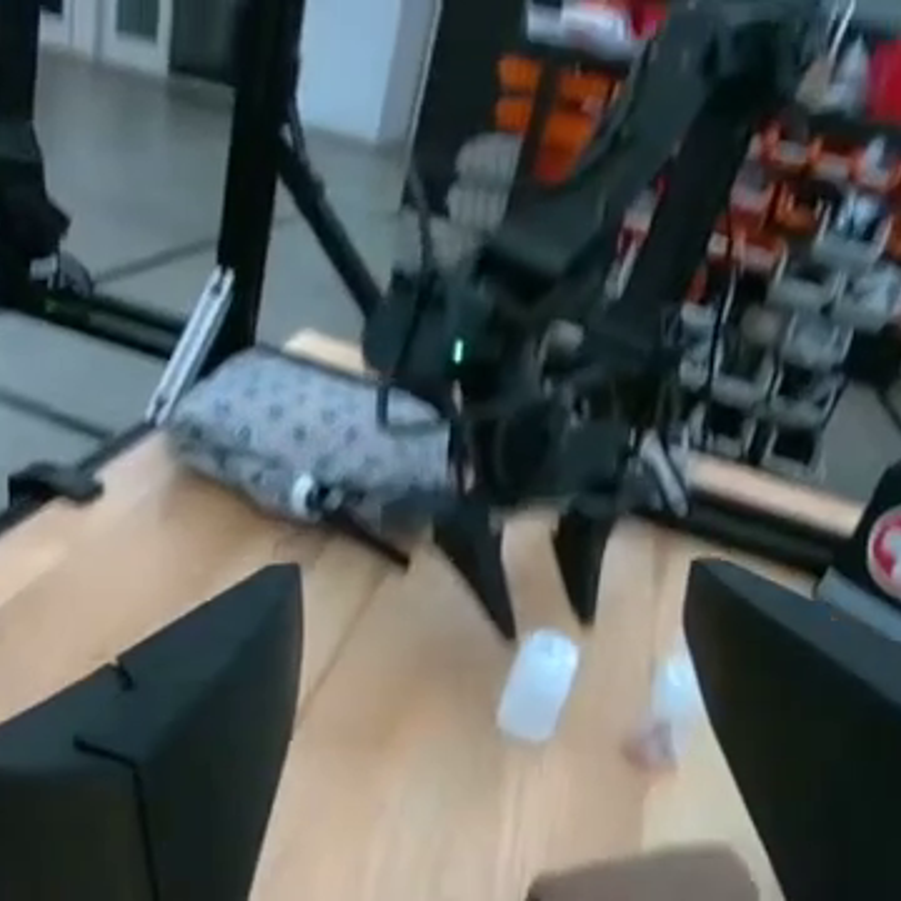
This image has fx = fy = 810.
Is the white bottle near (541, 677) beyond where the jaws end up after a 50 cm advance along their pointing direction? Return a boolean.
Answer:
false
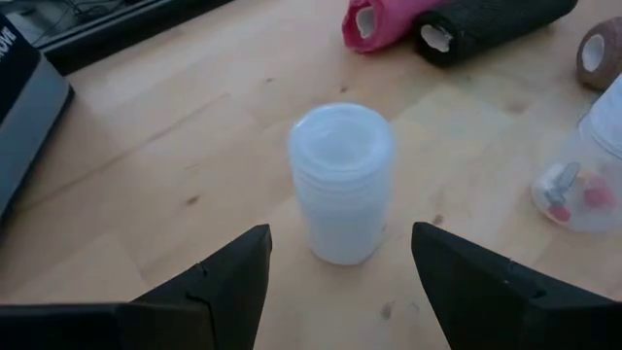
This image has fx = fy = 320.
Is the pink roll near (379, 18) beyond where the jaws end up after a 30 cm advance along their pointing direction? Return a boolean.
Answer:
false
